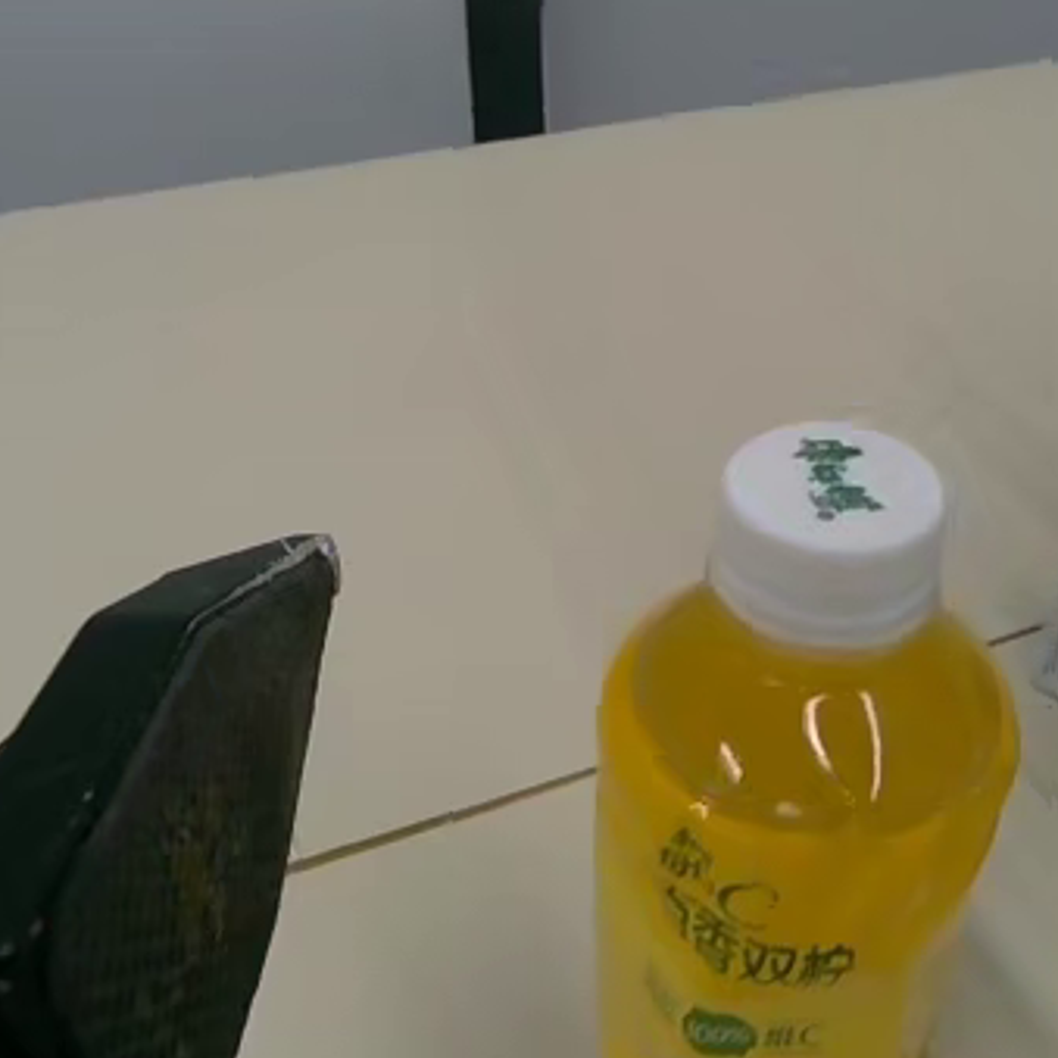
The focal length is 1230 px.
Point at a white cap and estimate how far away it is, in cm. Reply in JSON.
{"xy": [828, 532], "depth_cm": 15.6}
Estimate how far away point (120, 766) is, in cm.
6.4
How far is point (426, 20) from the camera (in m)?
0.71
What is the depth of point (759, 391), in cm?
45.2
